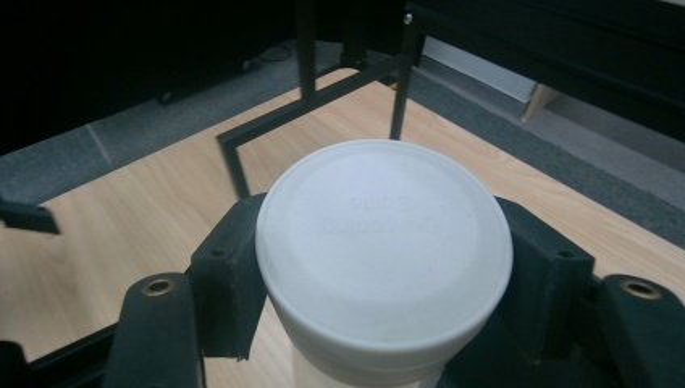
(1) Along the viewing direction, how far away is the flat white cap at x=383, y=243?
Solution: 3.2 inches
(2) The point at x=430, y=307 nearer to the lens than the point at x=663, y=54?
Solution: Yes
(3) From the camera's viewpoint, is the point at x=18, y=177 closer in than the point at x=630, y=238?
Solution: No
